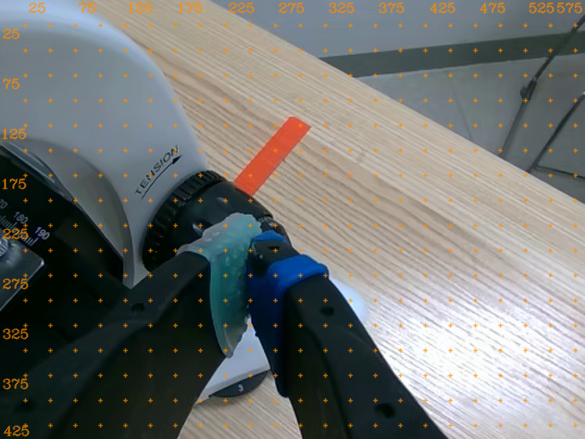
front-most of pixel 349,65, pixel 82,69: pixel 82,69
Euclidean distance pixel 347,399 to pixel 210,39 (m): 0.43
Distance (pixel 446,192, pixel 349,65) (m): 1.02
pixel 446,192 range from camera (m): 0.39
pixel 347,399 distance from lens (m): 0.07
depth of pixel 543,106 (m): 1.36
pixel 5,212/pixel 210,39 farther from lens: pixel 210,39
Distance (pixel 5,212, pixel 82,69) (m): 0.06
